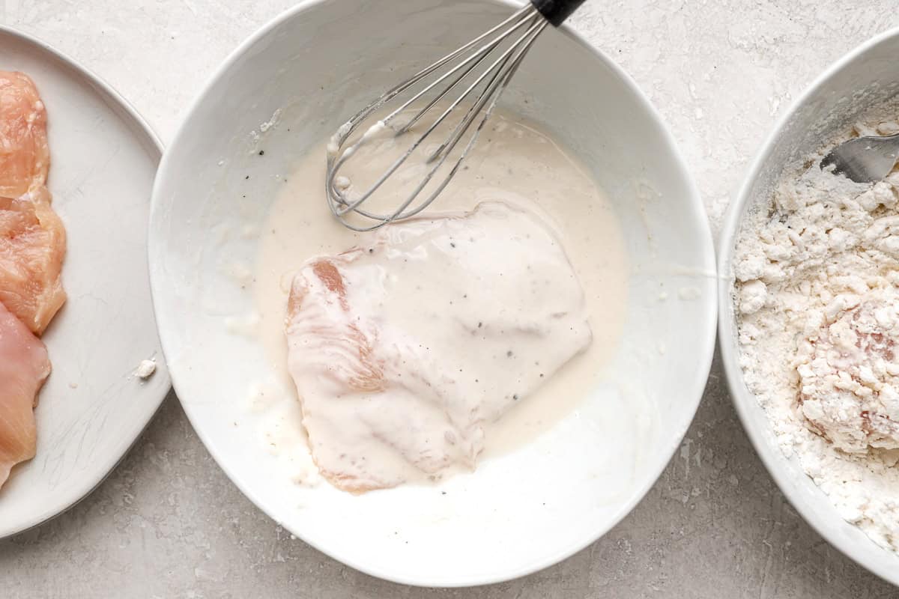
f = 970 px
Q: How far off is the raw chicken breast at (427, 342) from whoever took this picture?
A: ~0.398 metres
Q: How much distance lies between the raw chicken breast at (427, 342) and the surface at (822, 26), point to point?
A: ~0.219 metres
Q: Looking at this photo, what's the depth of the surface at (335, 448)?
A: ~0.400 metres
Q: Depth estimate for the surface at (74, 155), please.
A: ~0.421 metres
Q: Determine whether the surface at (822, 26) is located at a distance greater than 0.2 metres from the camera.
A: Yes
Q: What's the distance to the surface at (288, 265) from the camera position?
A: ~0.415 metres
